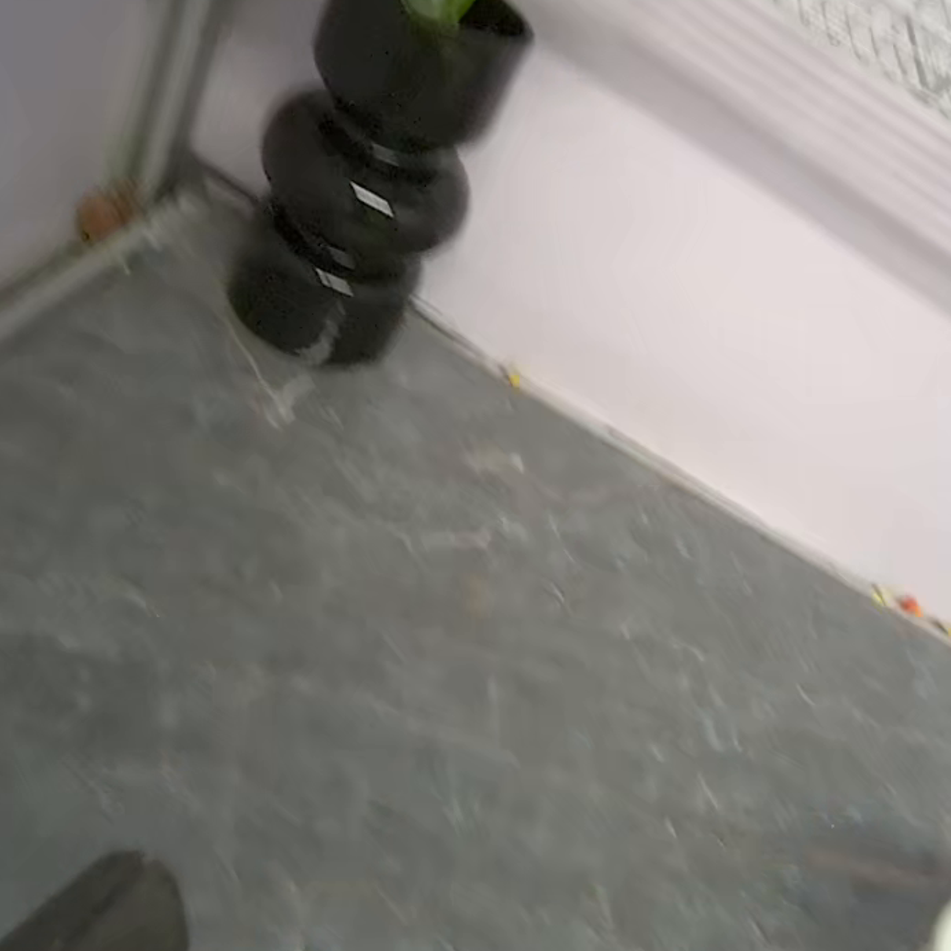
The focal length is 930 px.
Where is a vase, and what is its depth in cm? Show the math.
Position in the image: (360, 205)
Endpoints: (267, 126), (466, 202)
Size in pixels = √((466 - 267)² + (202 - 126)²) = 213 px
Physical size ≈ 9.7 cm
Distance = focal length · physical size / size in pixels = 930 · 9.7 / 213 = 42.4 cm
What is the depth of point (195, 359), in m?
0.434
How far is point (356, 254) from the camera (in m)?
0.443
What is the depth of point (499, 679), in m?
0.393
